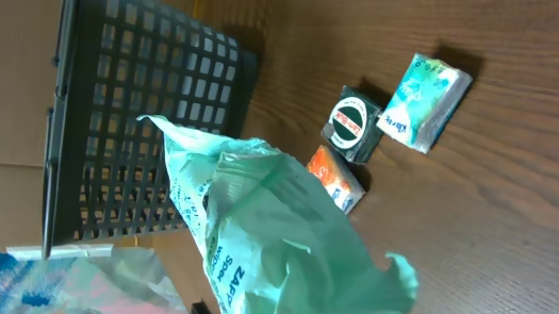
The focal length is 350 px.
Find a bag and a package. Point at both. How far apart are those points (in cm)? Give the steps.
Bag: at (314, 307), depth ≈ 6.8 cm
Package: at (432, 85), depth ≈ 28.8 cm
Offset in the image plane ≈ 16.7 cm
Depth offset = 28.8 - 6.8 = 22.0 cm
Distance = √(offset in the image plane² + depth offset²) = √(16.7² + 22.0²) = 27.6 cm
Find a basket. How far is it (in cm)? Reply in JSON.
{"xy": [146, 63], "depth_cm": 46.2}
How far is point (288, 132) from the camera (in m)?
0.498
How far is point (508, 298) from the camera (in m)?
0.260
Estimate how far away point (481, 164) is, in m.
0.282
